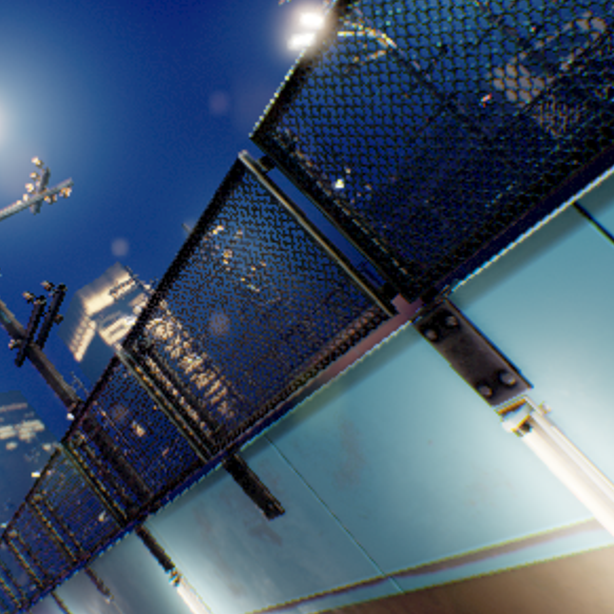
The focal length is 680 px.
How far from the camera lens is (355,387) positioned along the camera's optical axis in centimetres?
421

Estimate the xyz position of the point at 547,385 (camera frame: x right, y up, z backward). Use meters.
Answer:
(1.05, -0.35, -3.46)

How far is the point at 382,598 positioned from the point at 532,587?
130 cm

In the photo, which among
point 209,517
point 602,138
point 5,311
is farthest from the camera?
point 5,311

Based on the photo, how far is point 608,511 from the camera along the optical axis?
3519 millimetres

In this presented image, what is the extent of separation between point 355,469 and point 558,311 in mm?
1871

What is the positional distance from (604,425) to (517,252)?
2.90ft

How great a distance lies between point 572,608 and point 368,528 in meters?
1.23

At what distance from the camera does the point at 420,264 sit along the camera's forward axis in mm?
3620

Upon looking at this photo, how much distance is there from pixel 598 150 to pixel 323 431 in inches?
99.2

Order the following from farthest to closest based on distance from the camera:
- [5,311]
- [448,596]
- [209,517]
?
[5,311]
[209,517]
[448,596]

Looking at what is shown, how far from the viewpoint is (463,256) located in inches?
126

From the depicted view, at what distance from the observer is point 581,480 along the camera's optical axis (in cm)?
360

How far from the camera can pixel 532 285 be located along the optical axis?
325cm

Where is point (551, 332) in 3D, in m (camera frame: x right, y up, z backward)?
(1.03, -0.10, -3.31)

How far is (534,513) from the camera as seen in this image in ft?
12.8

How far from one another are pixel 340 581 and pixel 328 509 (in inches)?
28.6

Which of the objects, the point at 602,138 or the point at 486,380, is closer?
the point at 602,138

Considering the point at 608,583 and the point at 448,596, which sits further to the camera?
the point at 448,596

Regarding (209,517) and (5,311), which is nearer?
(209,517)

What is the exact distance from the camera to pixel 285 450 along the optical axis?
195 inches

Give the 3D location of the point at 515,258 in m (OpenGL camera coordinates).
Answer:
(0.87, 0.22, -3.22)

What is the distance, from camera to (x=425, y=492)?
14.1 feet
